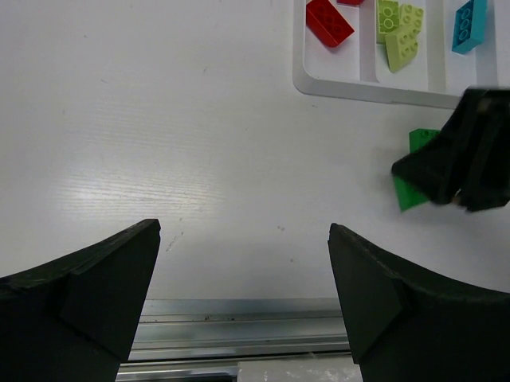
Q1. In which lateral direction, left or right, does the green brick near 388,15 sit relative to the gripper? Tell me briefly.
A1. Easy: right.

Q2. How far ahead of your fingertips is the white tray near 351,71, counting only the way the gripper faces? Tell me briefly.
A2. 12.0 inches from the fingertips.

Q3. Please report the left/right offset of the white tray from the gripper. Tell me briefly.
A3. About 5.1 inches to the right, I think.

